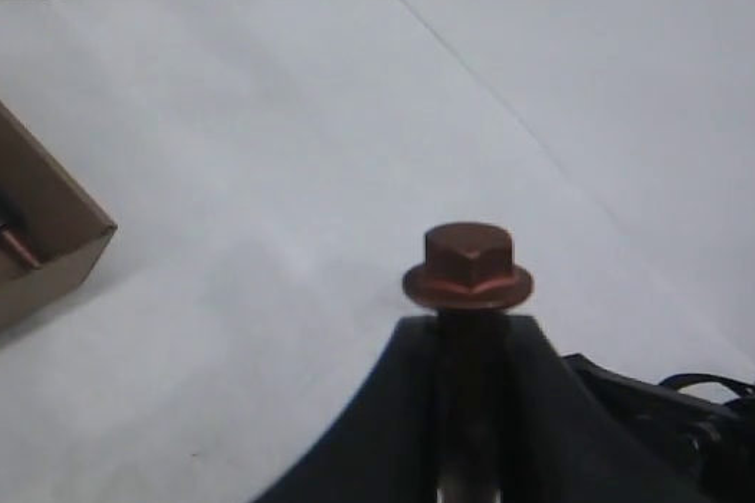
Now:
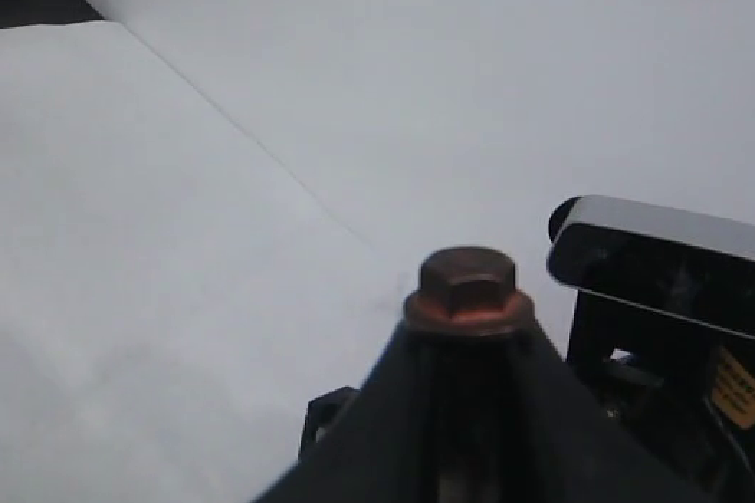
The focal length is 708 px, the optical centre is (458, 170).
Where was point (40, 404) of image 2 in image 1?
[299, 354]
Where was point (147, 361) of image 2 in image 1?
[391, 317]
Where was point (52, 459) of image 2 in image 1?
[308, 410]
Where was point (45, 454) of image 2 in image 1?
[302, 405]
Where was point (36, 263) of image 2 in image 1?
[295, 211]
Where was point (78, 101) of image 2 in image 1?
[330, 48]
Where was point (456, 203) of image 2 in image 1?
[710, 174]
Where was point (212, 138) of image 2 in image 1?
[448, 88]
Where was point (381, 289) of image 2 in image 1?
[613, 258]
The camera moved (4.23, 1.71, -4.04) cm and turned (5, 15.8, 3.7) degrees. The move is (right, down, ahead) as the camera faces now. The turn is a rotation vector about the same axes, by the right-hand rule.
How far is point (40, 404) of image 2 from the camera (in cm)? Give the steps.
In image 1: (299, 354)
Lens distortion: small
With the camera's turn undone = (299, 354) rotated by (-5, -15.8, -3.7) degrees = (83, 465)
Parallax in y = 465 - 404 = 61 px
Pixels from centre = 465 - 170 = 295 px
Depth = (focal length × move down - pixels from centre × move ahead) / parallax = (708 × 1.71 - 295 × (-4.04)) / 61 = (1210.68 - (-1191.8)) / 61 = 2402.48 / 61 = 39.4 cm
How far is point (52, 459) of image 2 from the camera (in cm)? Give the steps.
In image 1: (308, 410)
Lens distortion: small
With the camera's turn undone = (308, 410) rotated by (-5, -15.8, -3.7) degrees = (96, 529)
Parallax in y = 529 - 459 = 70 px
Pixels from centre = 529 - 170 = 359 px
Depth = (focal length × move down - pixels from centre × move ahead) / parallax = (708 × 1.71 - 359 × (-4.04)) / 70 = (1210.68 - (-1450.36)) / 70 = 2661.04 / 70 = 38.0 cm
